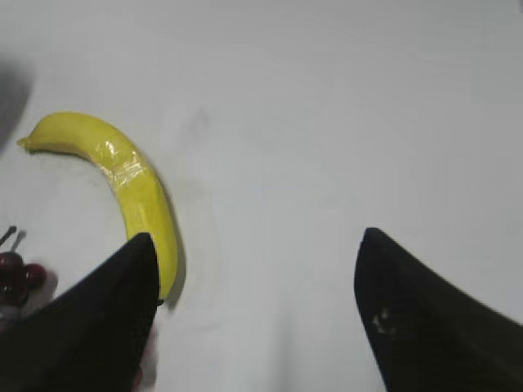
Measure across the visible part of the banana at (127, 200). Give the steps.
True span ≈ 14.5 cm
Opposite edges: (49, 115), (177, 254)
Span in pixels = √((177 − 49)² + (254 − 115)²) = 189 px
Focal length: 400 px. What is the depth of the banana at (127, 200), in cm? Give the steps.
Depth = focal length × true span ÷ span in pixels = 400 × 14.5 ÷ 189 = 30.7 cm
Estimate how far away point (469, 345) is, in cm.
6.6
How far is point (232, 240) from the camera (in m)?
0.31
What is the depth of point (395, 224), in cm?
31.4
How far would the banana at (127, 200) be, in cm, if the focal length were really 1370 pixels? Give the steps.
Depth = focal length × true span ÷ span in pixels = 1370 × 14.5 ÷ 189 = 105.1 cm
